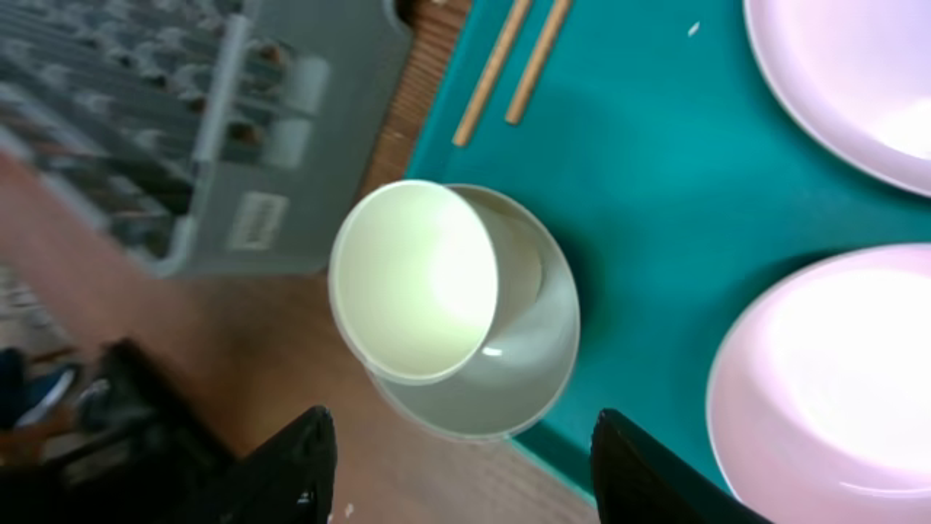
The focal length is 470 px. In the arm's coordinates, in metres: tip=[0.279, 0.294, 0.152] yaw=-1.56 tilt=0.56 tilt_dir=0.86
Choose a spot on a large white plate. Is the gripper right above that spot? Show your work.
Large white plate: at (841, 50)
Where the gripper would land: (579, 325)
Gap right in the picture ≈ 0.093 m
Gap up in the picture ≈ 0.112 m
Picture right, in the arm's axes = (cos(yaw), sin(yaw)) = (cos(-1.56), sin(-1.56)) = (0.011, -1.000)
Picture up, in the arm's axes = (-sin(yaw), cos(yaw)) = (1.000, 0.011)
Move = gap right * picture right + gap up * picture up = 0.093 * (0.011, -1.000) + 0.112 * (1.000, 0.011) = (0.113, -0.092) m
Target = tip + move = (0.279, 0.294) + (0.113, -0.092) = (0.392, 0.202) m
Distance to move = sqrt(0.113^2 + (-0.092)^2) = 0.146 m
Lined up (within 0.02 m)? 0.146 >= 0.02, so no
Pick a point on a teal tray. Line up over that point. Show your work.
Teal tray: at (690, 197)
Where the gripper would land: (579, 325)
Gap right in the picture ≈ 0.041 m
Gap up in the picture ≈ 0.056 m
Picture right, in the arm's axes = (cos(yaw), sin(yaw)) = (cos(-1.56), sin(-1.56)) = (0.011, -1.000)
Picture up, in the arm's axes = (-sin(yaw), cos(yaw)) = (1.000, 0.011)
Move = gap right * picture right + gap up * picture up = 0.041 * (0.011, -1.000) + 0.056 * (1.000, 0.011) = (0.056, -0.040) m
Target = tip + move = (0.279, 0.294) + (0.056, -0.040) = (0.335, 0.254) m
Distance to move = sqrt(0.056^2 + (-0.040)^2) = 0.069 m
Lined up before the move (within 0.02 m)? 0.069 >= 0.02, so no
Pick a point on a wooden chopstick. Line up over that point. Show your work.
Wooden chopstick: at (492, 77)
Where the gripper would land: (579, 325)
Gap right in the picture ≈ -0.058 m
Gap up in the picture ≈ 0.122 m
Picture right, in the arm's axes = (cos(yaw), sin(yaw)) = (cos(-1.56), sin(-1.56)) = (0.011, -1.000)
Picture up, in the arm's axes = (-sin(yaw), cos(yaw)) = (1.000, 0.011)
Move = gap right * picture right + gap up * picture up = -0.058 * (0.011, -1.000) + 0.122 * (1.000, 0.011) = (0.121, 0.059) m
Target = tip + move = (0.279, 0.294) + (0.121, 0.059) = (0.400, 0.353) m
Distance to move = sqrt(0.121^2 + 0.059^2) = 0.135 m
Lined up before the move (within 0.02 m)? 0.135 >= 0.02, so no
